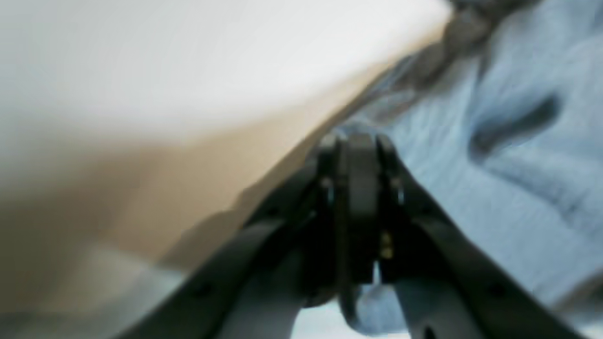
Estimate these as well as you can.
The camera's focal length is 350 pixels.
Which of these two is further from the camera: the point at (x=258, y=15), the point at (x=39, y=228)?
point at (x=258, y=15)
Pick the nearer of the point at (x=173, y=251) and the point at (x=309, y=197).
point at (x=309, y=197)
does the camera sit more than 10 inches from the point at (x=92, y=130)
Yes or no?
no
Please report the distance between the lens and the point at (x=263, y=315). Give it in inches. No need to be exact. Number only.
3
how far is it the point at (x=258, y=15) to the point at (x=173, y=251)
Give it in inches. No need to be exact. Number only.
6
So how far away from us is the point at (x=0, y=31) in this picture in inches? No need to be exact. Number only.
7
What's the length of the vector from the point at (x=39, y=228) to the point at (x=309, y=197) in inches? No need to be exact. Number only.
6
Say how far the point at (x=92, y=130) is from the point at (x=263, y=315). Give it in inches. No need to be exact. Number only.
6
